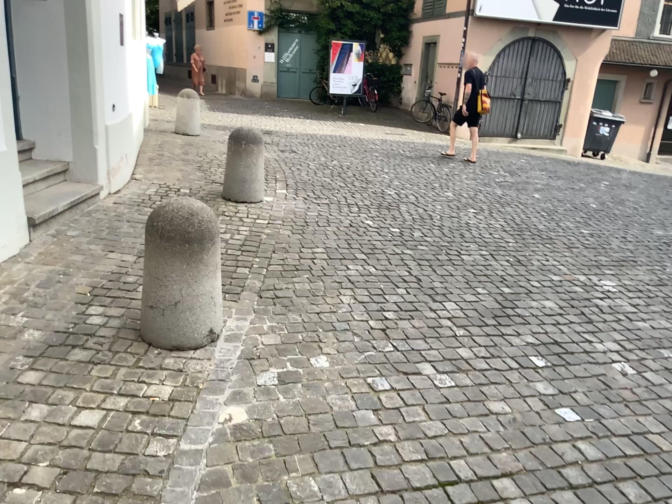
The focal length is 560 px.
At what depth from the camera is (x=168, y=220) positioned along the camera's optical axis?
98.6 inches

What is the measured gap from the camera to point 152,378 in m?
2.40

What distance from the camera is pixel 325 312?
3221 millimetres

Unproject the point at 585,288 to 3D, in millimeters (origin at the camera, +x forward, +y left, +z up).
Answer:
(4141, -1892, -271)

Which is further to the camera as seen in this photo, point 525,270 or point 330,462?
point 525,270

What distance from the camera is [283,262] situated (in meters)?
3.93

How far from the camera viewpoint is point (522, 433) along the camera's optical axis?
91.6 inches

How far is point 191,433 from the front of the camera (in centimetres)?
209

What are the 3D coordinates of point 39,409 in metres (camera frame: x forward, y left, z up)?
(2.11, 1.10, -0.59)

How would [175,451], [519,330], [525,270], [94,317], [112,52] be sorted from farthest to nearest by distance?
[112,52] → [525,270] → [519,330] → [94,317] → [175,451]

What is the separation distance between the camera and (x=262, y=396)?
2.36 m

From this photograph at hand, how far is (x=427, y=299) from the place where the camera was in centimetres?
358

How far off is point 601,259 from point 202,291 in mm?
3756

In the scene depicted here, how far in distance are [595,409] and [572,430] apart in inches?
10.4

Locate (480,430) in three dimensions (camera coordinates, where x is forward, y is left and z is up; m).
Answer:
(2.31, -0.62, -0.74)

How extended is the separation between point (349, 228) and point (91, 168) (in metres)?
2.20

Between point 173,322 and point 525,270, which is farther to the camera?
point 525,270

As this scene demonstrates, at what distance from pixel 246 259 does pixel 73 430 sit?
79.0 inches

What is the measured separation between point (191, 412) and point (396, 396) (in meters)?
0.88

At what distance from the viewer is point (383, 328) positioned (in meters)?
3.11

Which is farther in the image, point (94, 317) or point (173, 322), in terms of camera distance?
point (94, 317)

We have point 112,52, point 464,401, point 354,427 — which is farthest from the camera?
point 112,52

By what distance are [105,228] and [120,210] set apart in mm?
555
